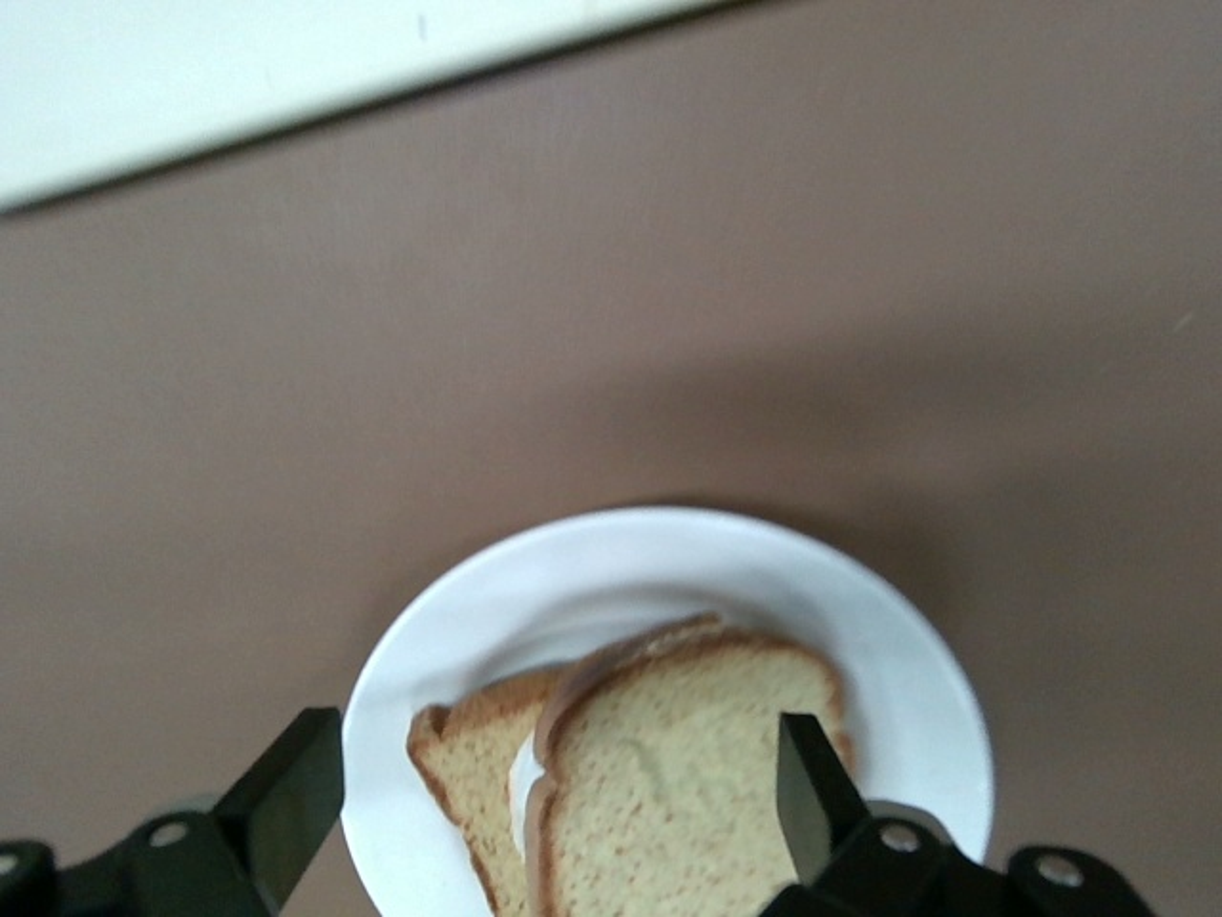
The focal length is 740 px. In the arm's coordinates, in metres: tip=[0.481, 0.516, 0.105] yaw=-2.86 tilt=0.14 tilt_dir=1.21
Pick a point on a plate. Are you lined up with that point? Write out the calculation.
Plate: at (673, 574)
Where the gripper would land: (602, 581)
Offset right in the image ~ 0.024 m
Offset up in the image ~ 0.004 m
Image right, in the arm's axes = (cos(yaw), sin(yaw)) = (cos(-2.86), sin(-2.86)) = (-0.961, -0.278)
Image up, in the arm's axes = (-sin(yaw), cos(yaw)) = (0.278, -0.961)
Move = offset right * image right + offset up * image up = 0.024 * (-0.961, -0.278) + 0.004 * (0.278, -0.961) = (-0.022, -0.011) m
Goal = tip + move = (0.481, 0.516) + (-0.022, -0.011) = (0.459, 0.505) m
Distance to move = sqrt((-0.022)**2 + (-0.011)**2) = 0.025 m
Lined up (within 0.02 m)? 0.025 >= 0.02, so no
